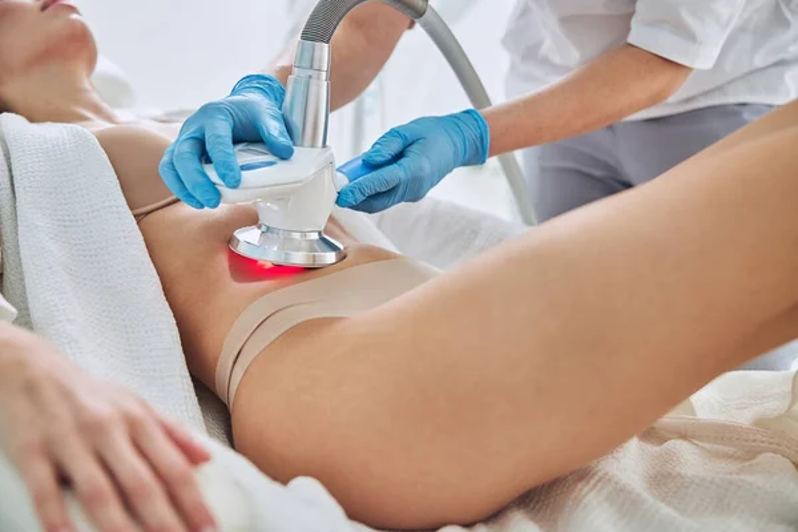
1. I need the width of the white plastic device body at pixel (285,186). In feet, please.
0.3
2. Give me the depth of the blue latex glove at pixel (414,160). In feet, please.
5.5
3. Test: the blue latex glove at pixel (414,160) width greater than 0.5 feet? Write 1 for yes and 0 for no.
0
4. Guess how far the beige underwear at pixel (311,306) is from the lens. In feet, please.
4.7
